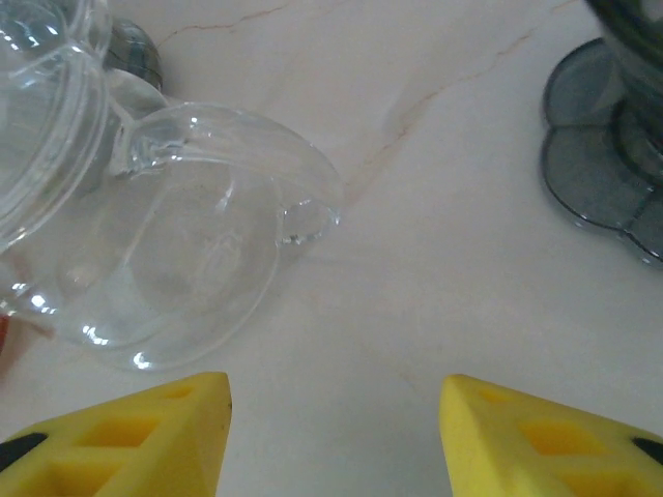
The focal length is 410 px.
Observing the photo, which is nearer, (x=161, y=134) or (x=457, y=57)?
(x=161, y=134)

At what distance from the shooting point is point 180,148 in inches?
3.84

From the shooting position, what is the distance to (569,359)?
12.6 centimetres

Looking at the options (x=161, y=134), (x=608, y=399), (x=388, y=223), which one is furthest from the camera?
(x=388, y=223)

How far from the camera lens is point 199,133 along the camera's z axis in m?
0.10

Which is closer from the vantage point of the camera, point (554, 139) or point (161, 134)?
point (161, 134)

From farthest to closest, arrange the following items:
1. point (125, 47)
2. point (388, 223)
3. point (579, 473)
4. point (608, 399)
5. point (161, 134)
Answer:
point (125, 47), point (388, 223), point (608, 399), point (161, 134), point (579, 473)

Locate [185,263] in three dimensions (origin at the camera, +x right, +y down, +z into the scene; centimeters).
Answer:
(-6.4, 0.7, 18.2)

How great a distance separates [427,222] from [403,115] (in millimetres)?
50

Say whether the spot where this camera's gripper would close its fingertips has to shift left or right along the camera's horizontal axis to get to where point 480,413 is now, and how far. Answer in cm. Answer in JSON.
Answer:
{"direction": "right", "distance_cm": 2.5}

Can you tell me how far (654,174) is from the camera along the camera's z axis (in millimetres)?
124

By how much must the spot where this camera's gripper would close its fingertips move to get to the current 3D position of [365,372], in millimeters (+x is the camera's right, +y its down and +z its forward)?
(11, 10, 50)

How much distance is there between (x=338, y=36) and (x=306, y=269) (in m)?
0.12

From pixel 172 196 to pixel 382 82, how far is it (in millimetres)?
112

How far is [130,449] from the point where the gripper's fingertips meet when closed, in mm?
46

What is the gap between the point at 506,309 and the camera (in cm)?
13.7

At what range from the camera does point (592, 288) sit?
0.429 ft

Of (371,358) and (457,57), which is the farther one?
(457,57)

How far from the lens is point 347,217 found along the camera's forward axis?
0.17 m

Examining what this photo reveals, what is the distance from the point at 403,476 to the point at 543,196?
0.11 meters

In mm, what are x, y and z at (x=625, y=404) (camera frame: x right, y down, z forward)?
(87, 46, 119)

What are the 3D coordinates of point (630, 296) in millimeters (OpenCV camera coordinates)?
(95, 15, 127)

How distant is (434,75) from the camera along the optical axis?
174 millimetres

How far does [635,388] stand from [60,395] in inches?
8.70

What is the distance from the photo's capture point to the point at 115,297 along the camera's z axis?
0.618 ft

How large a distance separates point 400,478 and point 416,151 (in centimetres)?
11.9

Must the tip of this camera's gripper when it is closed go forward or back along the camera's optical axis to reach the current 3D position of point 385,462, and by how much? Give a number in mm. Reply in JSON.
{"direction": "forward", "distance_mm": 39}
